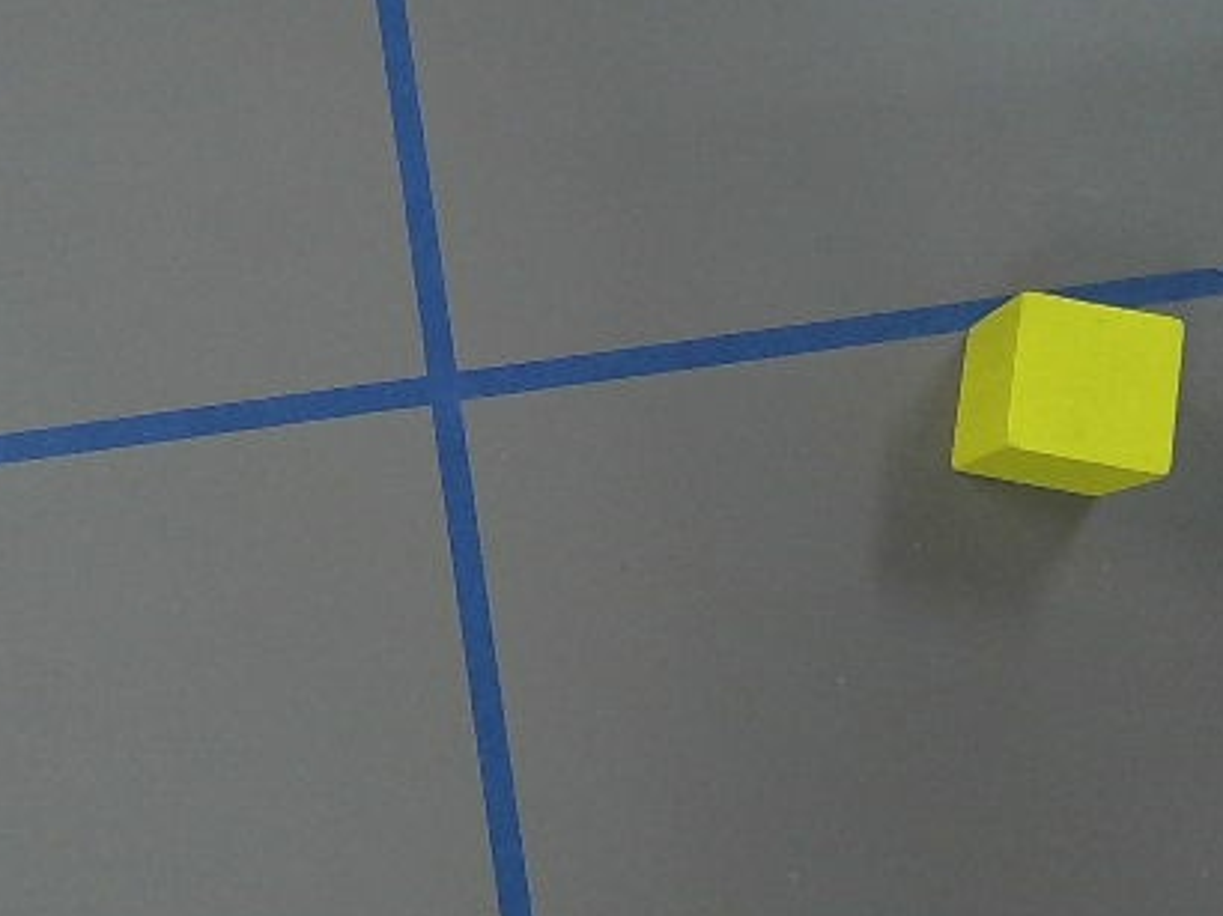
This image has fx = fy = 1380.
Quick check: width of the yellow block? No need to be exact. Write numbers in words. Six centimetres
So how far away from us is the yellow block in this picture? No need to be exact. Write numbers in words. Forty-two centimetres
